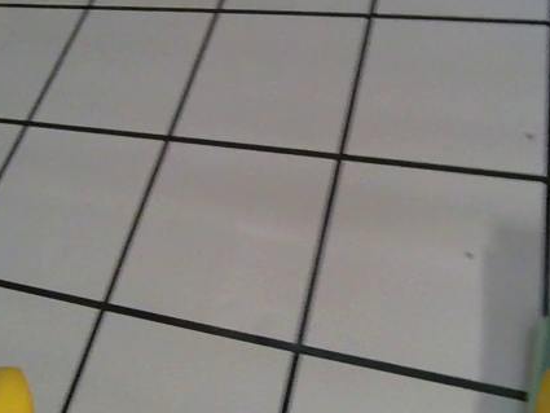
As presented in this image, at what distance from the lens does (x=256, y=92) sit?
29.7 centimetres

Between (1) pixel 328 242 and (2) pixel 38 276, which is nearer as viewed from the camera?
(1) pixel 328 242

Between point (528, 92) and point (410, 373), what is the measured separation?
0.156 m

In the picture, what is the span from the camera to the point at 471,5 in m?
0.296

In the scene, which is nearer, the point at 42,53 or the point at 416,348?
the point at 416,348

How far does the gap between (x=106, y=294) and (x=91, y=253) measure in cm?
2.7

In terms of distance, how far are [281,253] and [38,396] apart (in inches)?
5.24

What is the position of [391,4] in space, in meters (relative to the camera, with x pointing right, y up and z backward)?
(0.070, 0.122, -0.308)

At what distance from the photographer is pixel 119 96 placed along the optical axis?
1.036 feet

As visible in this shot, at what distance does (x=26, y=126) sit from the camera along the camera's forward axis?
0.321 meters

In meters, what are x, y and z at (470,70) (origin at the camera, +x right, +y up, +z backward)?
(0.106, 0.073, -0.276)

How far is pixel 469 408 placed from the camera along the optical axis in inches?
7.99

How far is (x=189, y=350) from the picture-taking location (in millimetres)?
235

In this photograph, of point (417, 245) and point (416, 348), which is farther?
point (417, 245)

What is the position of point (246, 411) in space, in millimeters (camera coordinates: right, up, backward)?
(-12, -88, -218)

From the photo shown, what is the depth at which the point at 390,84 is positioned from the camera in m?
0.281

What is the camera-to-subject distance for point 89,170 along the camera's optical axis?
29.4 centimetres

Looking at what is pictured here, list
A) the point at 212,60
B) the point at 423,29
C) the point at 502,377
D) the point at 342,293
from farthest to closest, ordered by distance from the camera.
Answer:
1. the point at 212,60
2. the point at 423,29
3. the point at 342,293
4. the point at 502,377

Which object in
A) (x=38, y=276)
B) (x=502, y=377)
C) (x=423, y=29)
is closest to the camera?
(x=502, y=377)

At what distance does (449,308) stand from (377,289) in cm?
3.2

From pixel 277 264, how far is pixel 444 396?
9.2cm

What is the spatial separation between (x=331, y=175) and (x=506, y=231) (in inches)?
3.41

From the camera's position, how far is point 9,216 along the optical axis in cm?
29.0
